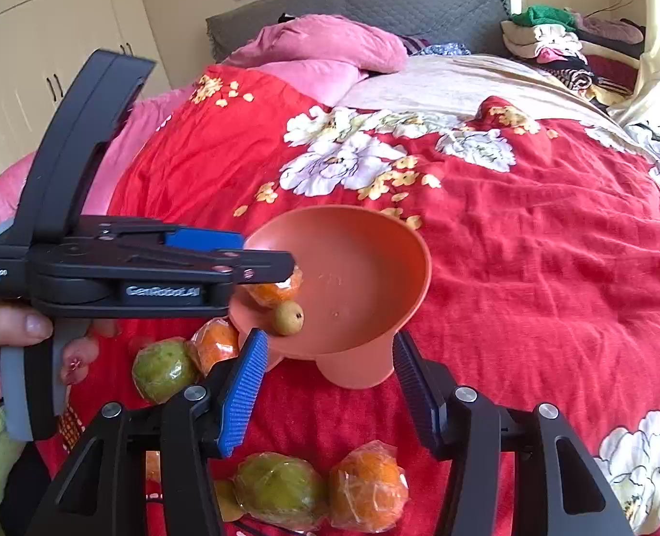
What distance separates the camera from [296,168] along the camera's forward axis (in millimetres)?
353

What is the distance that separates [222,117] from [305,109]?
0.535 feet

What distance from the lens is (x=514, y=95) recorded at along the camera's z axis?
54.6cm

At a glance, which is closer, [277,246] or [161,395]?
[161,395]

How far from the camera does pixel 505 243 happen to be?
202 millimetres

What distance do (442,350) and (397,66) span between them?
105.3 centimetres

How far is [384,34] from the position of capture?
745 millimetres

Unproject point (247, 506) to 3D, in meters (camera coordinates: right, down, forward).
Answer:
(-0.040, 0.117, 0.105)

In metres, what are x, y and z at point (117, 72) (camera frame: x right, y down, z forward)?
(-0.081, -0.074, 0.071)

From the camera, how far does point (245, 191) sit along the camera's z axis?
0.341 m

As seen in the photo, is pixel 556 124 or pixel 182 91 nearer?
pixel 556 124

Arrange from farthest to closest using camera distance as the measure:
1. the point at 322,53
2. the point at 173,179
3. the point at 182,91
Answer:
1. the point at 322,53
2. the point at 182,91
3. the point at 173,179

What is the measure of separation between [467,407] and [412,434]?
79mm

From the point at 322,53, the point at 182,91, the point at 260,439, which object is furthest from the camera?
the point at 322,53

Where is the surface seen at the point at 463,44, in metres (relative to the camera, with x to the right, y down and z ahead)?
(0.827, -1.378, 1.292)

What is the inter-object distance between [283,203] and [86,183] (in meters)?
0.230

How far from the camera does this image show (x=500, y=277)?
18.7 centimetres

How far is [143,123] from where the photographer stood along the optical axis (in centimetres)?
36.7

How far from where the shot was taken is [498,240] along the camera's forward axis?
204 mm

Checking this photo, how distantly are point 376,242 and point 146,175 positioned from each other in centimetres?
31.7

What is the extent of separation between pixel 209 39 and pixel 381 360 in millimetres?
2705

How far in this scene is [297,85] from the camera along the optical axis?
49.7 centimetres

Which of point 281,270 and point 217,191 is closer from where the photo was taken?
point 281,270
